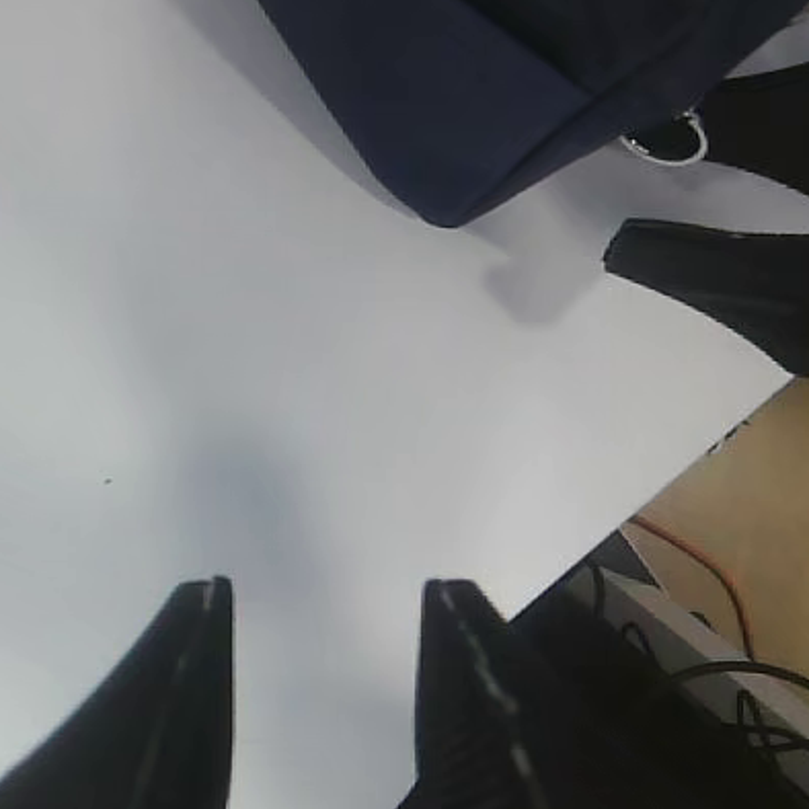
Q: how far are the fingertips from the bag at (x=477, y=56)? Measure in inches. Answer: The bag is 8.1 inches away.
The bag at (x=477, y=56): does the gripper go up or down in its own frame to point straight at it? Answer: It's up in the gripper's frame.
